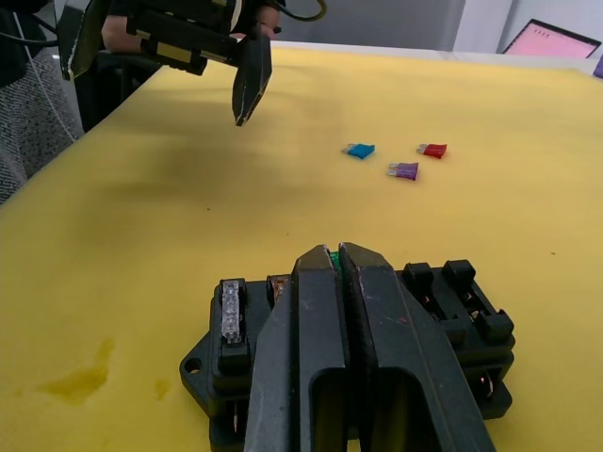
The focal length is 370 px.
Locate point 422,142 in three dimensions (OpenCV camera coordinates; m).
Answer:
(0.088, -0.057, 0.273)

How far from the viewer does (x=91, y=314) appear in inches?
5.47

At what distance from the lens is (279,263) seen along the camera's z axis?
0.165 meters

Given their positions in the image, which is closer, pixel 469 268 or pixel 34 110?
pixel 469 268

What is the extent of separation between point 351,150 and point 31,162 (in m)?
0.665

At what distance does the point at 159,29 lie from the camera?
0.208 metres

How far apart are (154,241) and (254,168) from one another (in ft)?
0.273

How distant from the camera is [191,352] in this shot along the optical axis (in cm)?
11.8

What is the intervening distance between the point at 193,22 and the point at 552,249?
0.732 ft

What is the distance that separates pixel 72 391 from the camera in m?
0.116

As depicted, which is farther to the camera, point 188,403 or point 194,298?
point 194,298

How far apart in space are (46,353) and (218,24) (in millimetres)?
181

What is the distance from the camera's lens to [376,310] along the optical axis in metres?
0.068

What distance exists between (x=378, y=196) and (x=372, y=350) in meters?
0.159

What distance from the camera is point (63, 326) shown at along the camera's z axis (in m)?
0.135

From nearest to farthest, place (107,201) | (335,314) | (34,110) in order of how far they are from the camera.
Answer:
(335,314) → (107,201) → (34,110)

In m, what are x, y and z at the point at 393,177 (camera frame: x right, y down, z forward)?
(0.057, -0.027, 0.231)

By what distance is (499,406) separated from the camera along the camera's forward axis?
0.369 feet

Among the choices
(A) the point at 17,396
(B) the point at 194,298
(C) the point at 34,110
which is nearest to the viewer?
(A) the point at 17,396

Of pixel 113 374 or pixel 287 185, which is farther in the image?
pixel 287 185

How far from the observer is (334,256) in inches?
4.16

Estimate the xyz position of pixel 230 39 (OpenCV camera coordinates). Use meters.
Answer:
(-0.041, -0.105, 0.214)

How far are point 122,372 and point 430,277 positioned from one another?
0.358 feet
